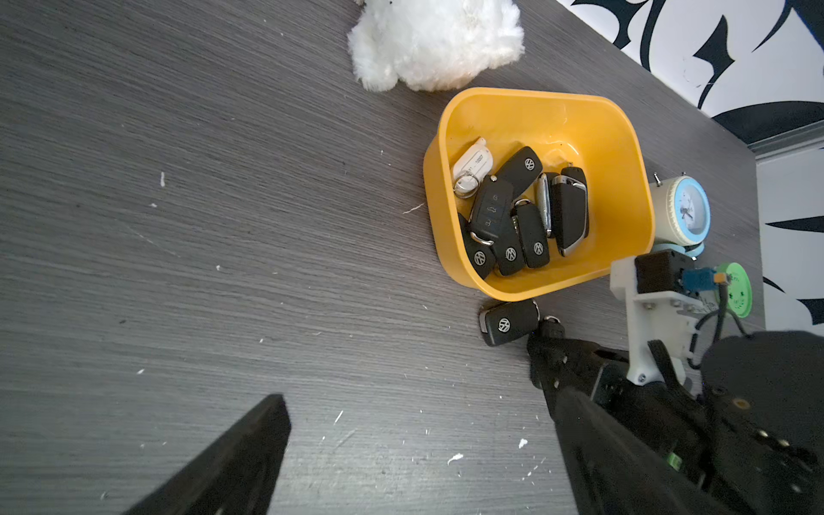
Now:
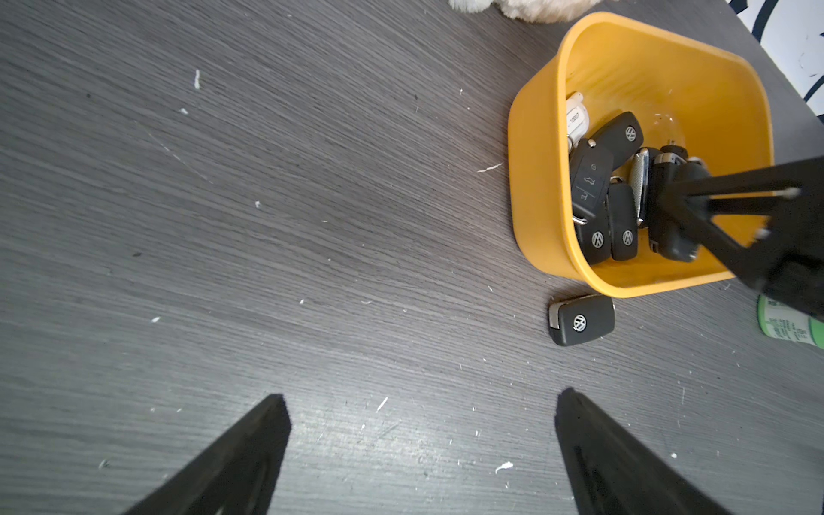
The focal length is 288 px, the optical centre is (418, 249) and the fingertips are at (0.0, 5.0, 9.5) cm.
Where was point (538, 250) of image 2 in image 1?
[456, 272]
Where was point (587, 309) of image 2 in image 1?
[510, 313]
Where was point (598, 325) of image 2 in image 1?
[522, 324]
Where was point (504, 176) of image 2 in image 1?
[426, 213]
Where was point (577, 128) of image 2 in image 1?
[482, 167]
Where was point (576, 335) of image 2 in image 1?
[502, 336]
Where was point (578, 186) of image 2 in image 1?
[483, 215]
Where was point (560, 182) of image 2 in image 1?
[452, 223]
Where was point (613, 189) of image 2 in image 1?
[520, 210]
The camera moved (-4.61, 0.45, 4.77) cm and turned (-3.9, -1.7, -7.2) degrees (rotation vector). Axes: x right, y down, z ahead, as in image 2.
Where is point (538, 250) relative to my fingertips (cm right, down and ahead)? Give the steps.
Match in image 1: (456, 272)
Lens distortion: small
With the camera's turn undone = (456, 272) rotated by (3.9, 1.7, 7.2) degrees = (463, 258)
Parallax in x = 463 - 538 = -75 px
Pixels from centre = 463 - 418 = 45 px
Depth = (focal length · move right - pixels from centre · move ahead) / parallax = (288 · (-4.61) - 45 · 4.77) / (-75) = (-1327.68 - 214.65) / (-75) = -1542.33 / (-75) = 20.6 cm
Right of the camera = (x - centre x) · depth / focal length = (538 - 418) · 20.6 / 288 = 8.6 cm
Down from the camera = (y - centre y) · depth / focal length = (250 - 249) · 20.6 / 288 = 0.1 cm
From the fingertips = (right, down, depth) - fingertips = (8.6, 0.1, 20.6) - (0.0, 5.0, 9.5) = (8.6, -4.9, 11.1) cm
Between the fingers? no
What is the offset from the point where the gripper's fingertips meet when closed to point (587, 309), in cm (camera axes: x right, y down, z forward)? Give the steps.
Match in image 1: (510, 313)
Lens distortion: small
With the camera's turn undone = (510, 313) rotated by (3.9, 1.7, 7.2) degrees = (511, 305)
Parallax in x = 511 - 587 = -76 px
Pixels from centre = 511 - 418 = 93 px
Depth = (focal length · move right - pixels from centre · move ahead) / parallax = (288 · (-4.61) - 93 · 4.77) / (-76) = (-1327.68 - 443.61) / (-76) = -1771.29 / (-76) = 23.3 cm
Right of the camera ≈ 13.6 cm
Down from the camera ≈ 4.6 cm
From the fingertips = (right, down, depth) - fingertips = (13.6, 4.6, 23.3) - (0.0, 5.0, 9.5) = (13.6, -0.4, 13.8) cm
Between the fingers? no
